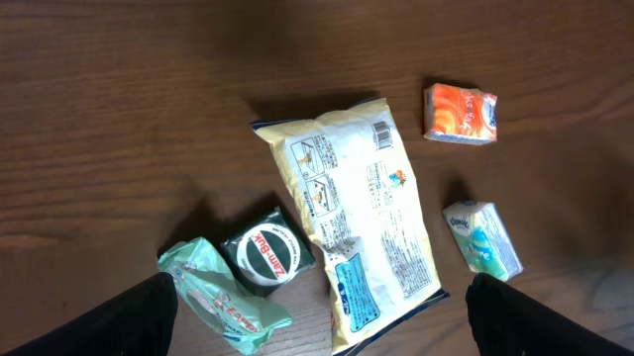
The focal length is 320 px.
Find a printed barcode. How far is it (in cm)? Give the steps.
Pixel: (381, 129)
Endpoints: (380, 121), (385, 148)
Apparent span = √((385 − 380)² + (148 − 121)²) = 27 px
Real span ≈ 2.4 cm
Distance from the camera = focal length × real span ÷ apparent span = 320 × 2.4 ÷ 27 = 28.4 cm
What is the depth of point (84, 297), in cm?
27.9
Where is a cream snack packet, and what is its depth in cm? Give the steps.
Pixel: (340, 154)
Endpoints: (321, 116), (395, 325)
Apparent span = √((395 − 321)² + (325 − 116)²) = 222 px
Real span ≈ 19.8 cm
Distance from the camera = focal length × real span ÷ apparent span = 320 × 19.8 ÷ 222 = 28.5 cm
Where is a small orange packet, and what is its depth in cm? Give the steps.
Pixel: (459, 108)
Endpoints: (425, 113), (494, 115)
Apparent span = √((494 − 425)² + (115 − 113)²) = 69 px
Real span ≈ 6.9 cm
Distance from the camera = focal length × real span ÷ apparent span = 320 × 6.9 ÷ 69 = 32.0 cm
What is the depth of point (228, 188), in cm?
30.3
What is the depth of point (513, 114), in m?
0.36
